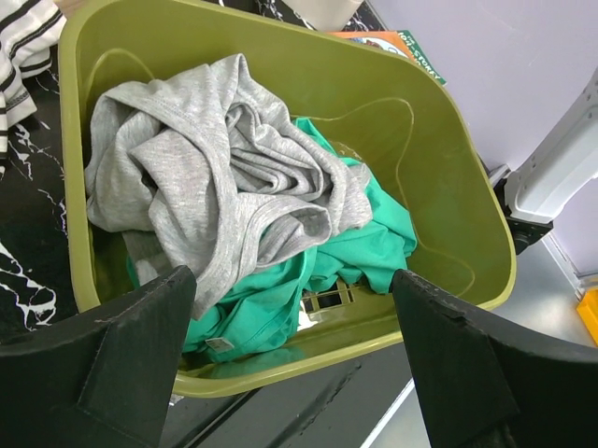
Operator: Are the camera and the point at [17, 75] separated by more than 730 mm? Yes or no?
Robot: No
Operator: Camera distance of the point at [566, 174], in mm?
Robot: I'd estimate 385 mm.
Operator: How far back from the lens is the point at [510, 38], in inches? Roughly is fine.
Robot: Looks like 27 in.
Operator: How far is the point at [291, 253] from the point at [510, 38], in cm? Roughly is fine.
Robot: Approximately 68 cm.
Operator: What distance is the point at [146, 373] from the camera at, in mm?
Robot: The point at [146, 373] sits about 100 mm away.
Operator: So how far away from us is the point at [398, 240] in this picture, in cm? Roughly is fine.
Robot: About 43 cm.
